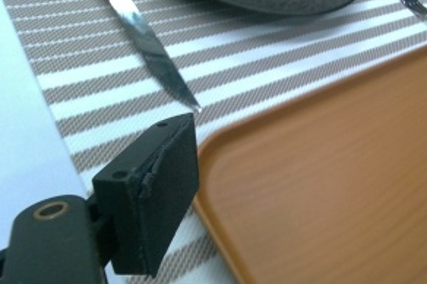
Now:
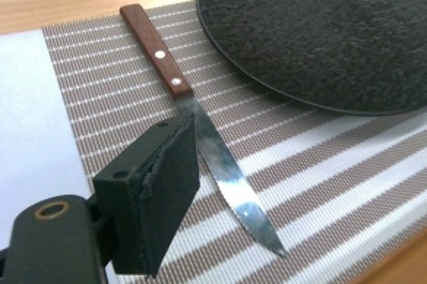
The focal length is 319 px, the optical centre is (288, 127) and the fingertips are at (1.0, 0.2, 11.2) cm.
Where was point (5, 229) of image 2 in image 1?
out of view
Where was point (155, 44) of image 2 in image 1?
out of view
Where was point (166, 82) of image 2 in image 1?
out of view
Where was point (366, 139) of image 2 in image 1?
[277, 41]
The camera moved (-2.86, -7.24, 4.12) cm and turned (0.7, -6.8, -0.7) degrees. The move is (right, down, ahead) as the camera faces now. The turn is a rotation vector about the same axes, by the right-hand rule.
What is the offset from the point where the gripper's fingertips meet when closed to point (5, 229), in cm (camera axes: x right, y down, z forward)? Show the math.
In image 1: out of view, so can't triangulate
Estimated depth ≈ 14.4 cm
Right of the camera = (x - centre x) · depth / focal length = (5 - 288) · 14.4 / 319 = -12.8 cm
Down from the camera = (y - centre y) · depth / focal length = (229 - 127) · 14.4 / 319 = 4.6 cm
Offset = (right, down, depth) - fingertips = (-12.8, 4.6, 14.4) - (1.0, 0.2, 11.2) = (-13.8, 4.4, 3.2) cm
Is that point where the fingertips would close? no
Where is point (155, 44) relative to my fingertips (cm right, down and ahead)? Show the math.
In image 1: out of view, so can't triangulate
Estimated depth ≈ 21.1 cm
Right of the camera = (x - centre x) · depth / focal length = (155 - 288) · 21.1 / 319 = -8.8 cm
Down from the camera = (y - centre y) · depth / focal length = (44 - 127) · 21.1 / 319 = -5.5 cm
Offset = (right, down, depth) - fingertips = (-8.8, -5.5, 21.1) - (1.0, 0.2, 11.2) = (-9.8, -5.7, 9.9) cm
Is that point where the fingertips would close? no
